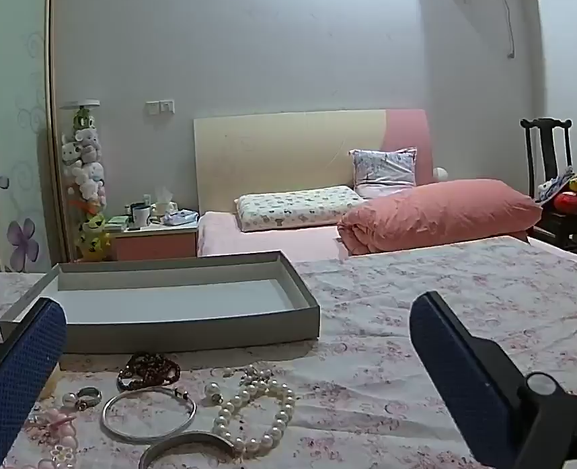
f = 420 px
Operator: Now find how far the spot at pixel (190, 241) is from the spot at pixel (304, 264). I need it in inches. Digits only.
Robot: 62.4
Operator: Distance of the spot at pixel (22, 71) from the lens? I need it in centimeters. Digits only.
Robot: 173.2
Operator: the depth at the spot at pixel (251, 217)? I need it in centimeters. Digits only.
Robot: 202.6
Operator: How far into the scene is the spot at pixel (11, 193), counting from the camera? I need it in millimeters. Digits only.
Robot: 1657
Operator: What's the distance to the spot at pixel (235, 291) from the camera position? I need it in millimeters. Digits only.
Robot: 539
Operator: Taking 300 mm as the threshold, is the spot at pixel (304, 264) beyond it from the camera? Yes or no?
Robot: Yes
